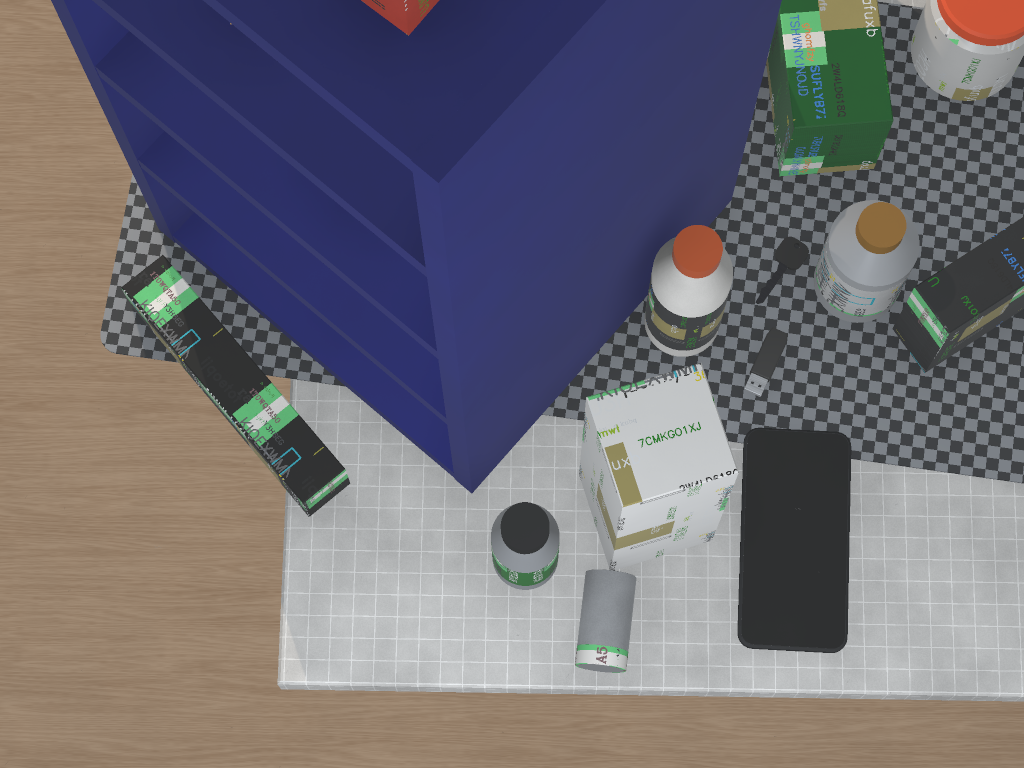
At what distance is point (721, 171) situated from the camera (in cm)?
148.4

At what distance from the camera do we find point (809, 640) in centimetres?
150.5

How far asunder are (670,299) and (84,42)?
1.329 ft

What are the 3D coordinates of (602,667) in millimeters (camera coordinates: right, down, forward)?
(57, 180, 1490)

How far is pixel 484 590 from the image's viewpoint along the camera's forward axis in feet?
5.006

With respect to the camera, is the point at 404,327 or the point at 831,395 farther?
the point at 831,395

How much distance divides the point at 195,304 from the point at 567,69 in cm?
57.6

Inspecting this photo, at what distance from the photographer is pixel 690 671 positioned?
151.1 centimetres

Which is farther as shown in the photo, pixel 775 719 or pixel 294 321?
pixel 775 719

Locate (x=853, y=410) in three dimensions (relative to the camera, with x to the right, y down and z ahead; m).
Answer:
(0.226, 0.018, 1.553)

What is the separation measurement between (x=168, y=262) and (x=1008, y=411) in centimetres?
56.1

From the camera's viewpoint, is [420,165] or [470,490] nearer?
[420,165]

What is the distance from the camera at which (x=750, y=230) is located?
1585 mm

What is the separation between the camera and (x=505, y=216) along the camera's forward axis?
1.096 meters

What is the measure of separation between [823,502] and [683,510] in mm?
163

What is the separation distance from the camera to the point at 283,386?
251.3 cm

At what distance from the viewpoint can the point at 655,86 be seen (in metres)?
1.168

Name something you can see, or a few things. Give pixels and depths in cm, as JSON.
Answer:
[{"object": "phone", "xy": [794, 540], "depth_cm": 152.2}, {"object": "bottle", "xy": [688, 292], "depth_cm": 144.6}]
